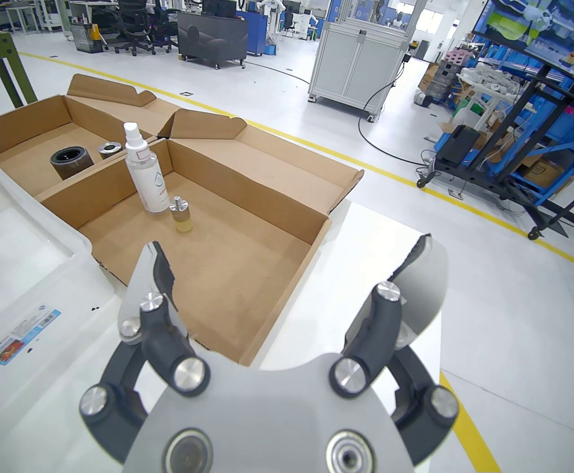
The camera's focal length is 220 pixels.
Q1. After a horizontal flip (left swapped with right), which half of the image would the bottle seen at (x=142, y=161) be in, left or right?
A1. Right

Q2. To drag the bottle seen at (x=142, y=161) toward the middle of the image, which side of it do you hold, right or left?
A2. Right

